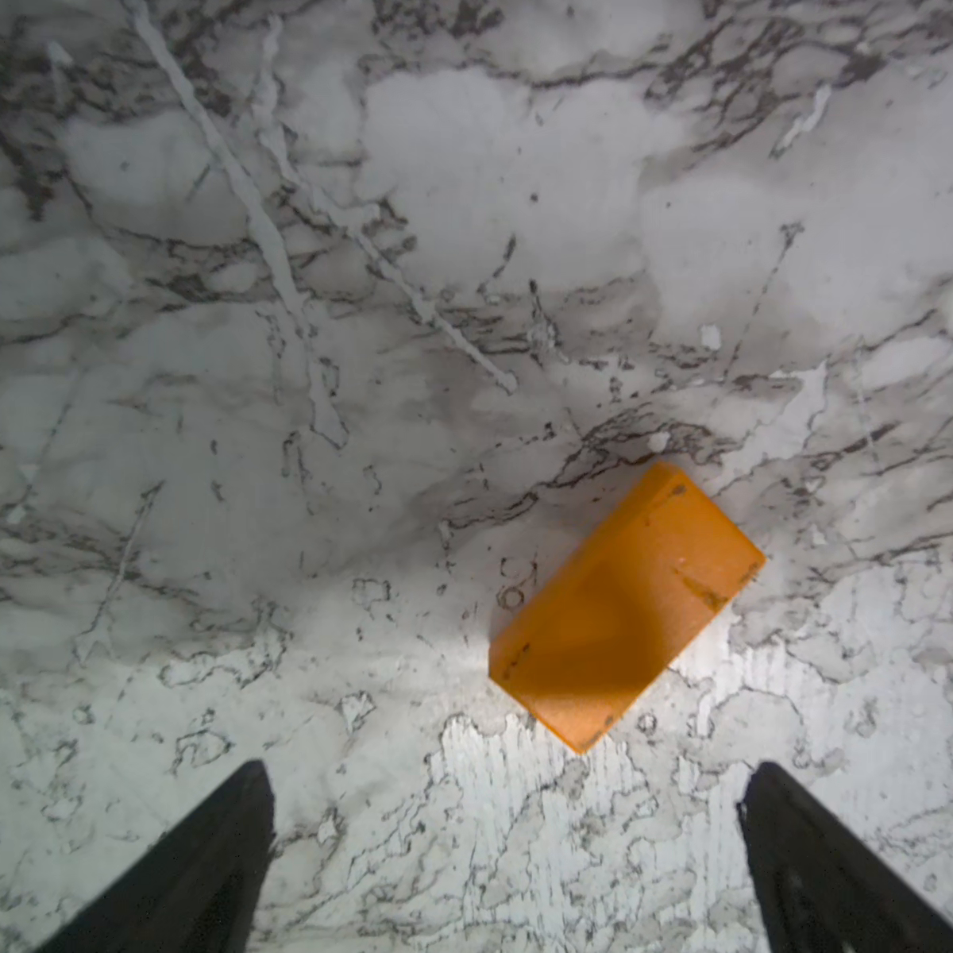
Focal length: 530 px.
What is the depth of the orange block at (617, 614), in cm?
10.9
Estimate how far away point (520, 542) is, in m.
0.124
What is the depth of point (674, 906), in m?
0.146
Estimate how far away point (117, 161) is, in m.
0.105
